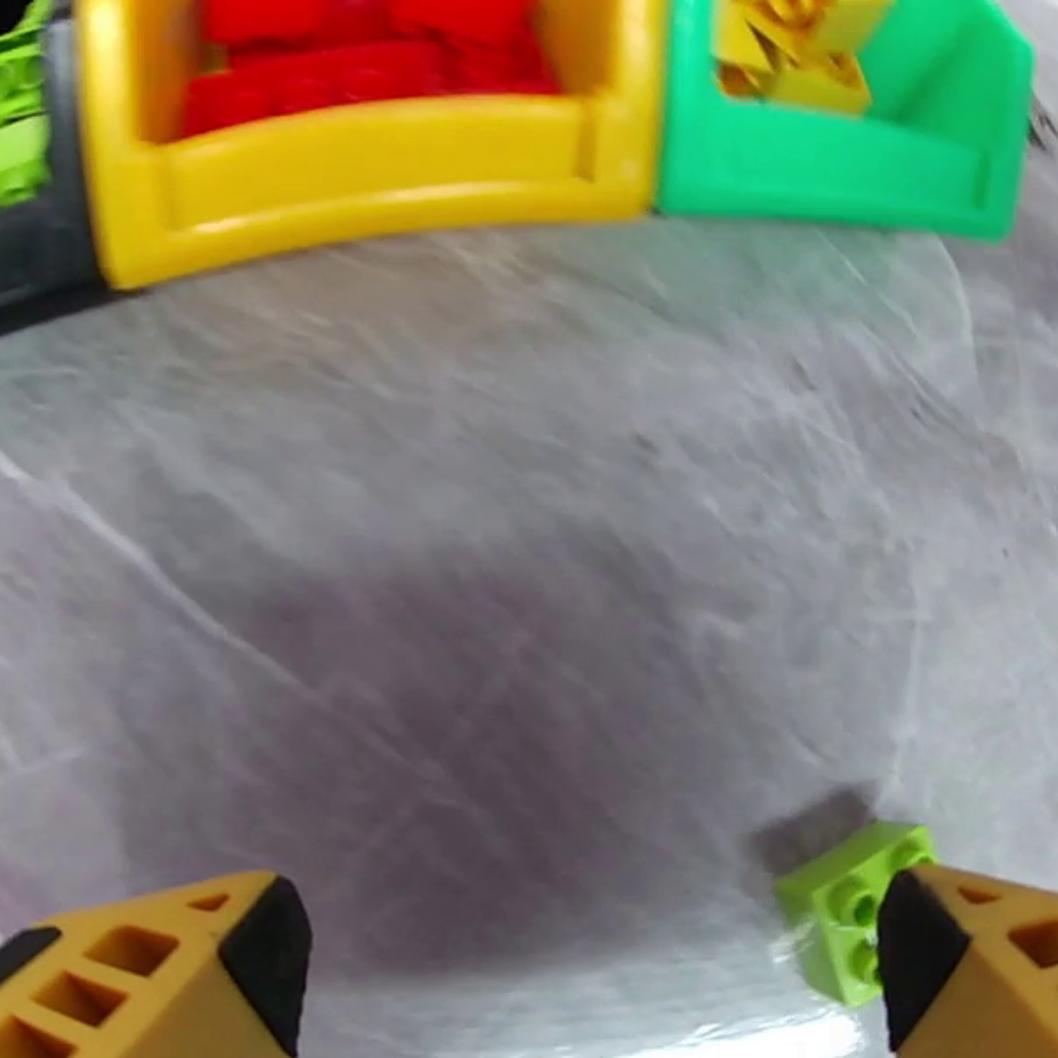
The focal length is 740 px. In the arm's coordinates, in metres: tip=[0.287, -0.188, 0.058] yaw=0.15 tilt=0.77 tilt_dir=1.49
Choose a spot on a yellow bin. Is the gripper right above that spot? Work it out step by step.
Yellow bin: pixel (282, 183)
Going straight down, the gripper lands at: (550, 860)
Offset right in the picture: about -0.064 m
Offset up in the picture: about 0.124 m
Picture right, in the arm's axes = (cos(yaw), sin(yaw)) = (cos(0.15), sin(0.15)) = (0.989, 0.149)
Picture up, in the arm's axes = (-sin(yaw), cos(yaw)) = (-0.149, 0.989)
Move = offset right * picture right + offset up * picture up = -0.064 * (0.989, 0.149) + 0.124 * (-0.149, 0.989) = (-0.082, 0.113) m
Goal = tip + move = (0.287, -0.188) + (-0.082, 0.113) = (0.205, -0.075) m
Distance to move = sqrt((-0.082)^2 + 0.113^2) = 0.140 m
Lined up (within 0.02 m)? 0.140 >= 0.02, so no
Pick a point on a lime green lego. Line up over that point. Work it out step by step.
Lime green lego: pixel (830, 900)
Going straight down, the gripper lands at: (550, 860)
Offset right in the picture: about 0.053 m
Offset up in the picture: about -0.010 m
Picture right, in the arm's axes = (cos(yaw), sin(yaw)) = (cos(0.15), sin(0.15)) = (0.989, 0.149)
Picture up, in the arm's axes = (-sin(yaw), cos(yaw)) = (-0.149, 0.989)
Move = offset right * picture right + offset up * picture up = 0.053 * (0.989, 0.149) + (-0.010) * (-0.149, 0.989) = (0.054, -0.002) m
Goal = tip + move = (0.287, -0.188) + (0.054, -0.002) = (0.341, -0.190) m
Distance to move = sqrt(0.054^2 + (-0.002)^2) = 0.054 m
Already lined up (within 0.02 m)? 0.054 >= 0.02, so no
